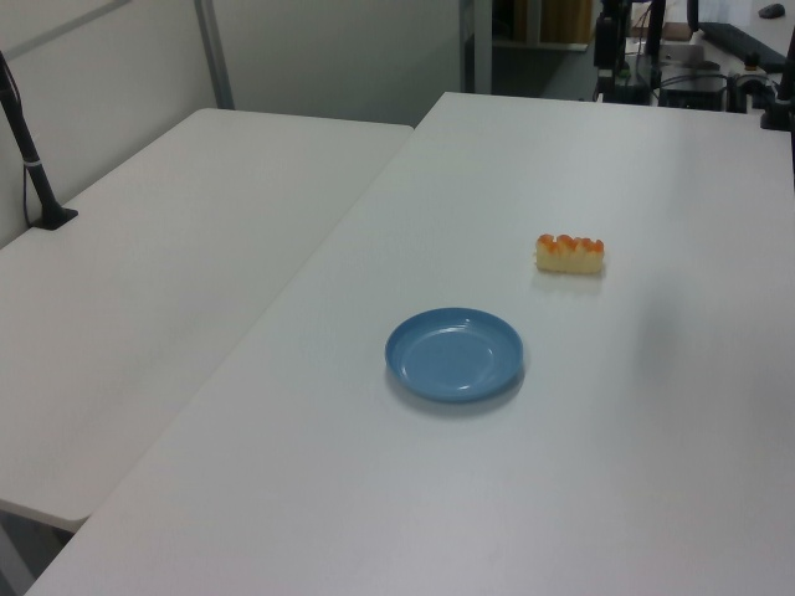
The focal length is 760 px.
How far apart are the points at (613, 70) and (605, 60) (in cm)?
3.1
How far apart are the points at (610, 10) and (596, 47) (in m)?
0.049
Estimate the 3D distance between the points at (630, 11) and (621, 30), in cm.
3.9
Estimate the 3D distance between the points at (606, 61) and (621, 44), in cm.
3.5
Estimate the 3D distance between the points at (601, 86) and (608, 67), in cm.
3.6
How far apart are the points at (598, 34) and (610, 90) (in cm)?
8.5
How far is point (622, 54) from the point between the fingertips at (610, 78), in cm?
4.8
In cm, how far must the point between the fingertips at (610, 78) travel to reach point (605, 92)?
4.9
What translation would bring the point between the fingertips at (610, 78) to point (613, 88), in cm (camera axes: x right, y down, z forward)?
-0.9, 2.5, -4.3
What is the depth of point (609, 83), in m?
0.990
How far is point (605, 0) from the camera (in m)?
0.947
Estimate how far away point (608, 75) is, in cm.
98.4
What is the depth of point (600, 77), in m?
0.989
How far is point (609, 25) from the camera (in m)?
0.934
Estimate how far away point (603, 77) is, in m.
0.988
